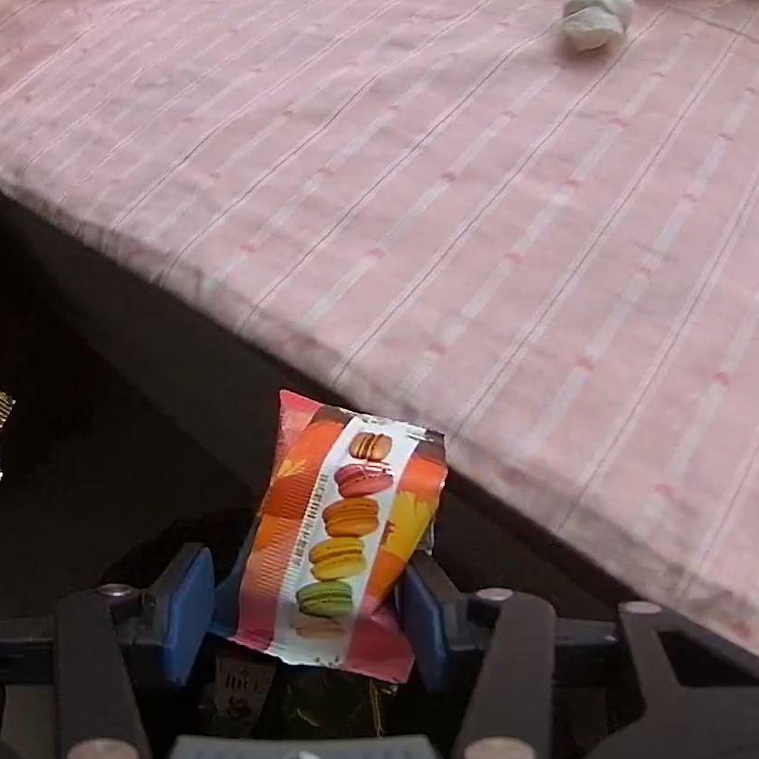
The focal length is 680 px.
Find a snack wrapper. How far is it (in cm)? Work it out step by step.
Location: (349, 506)
Edges: (256, 521), (414, 551)
Size in pixels = √((414 - 256)² + (551 - 521)²) = 161 px
Real size ≈ 3.3 cm
Depth = focal length × real size / size in pixels = 680 × 3.3 / 161 = 13.9 cm
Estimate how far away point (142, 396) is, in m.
1.048
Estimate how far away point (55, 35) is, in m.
0.391
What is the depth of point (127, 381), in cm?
105.2
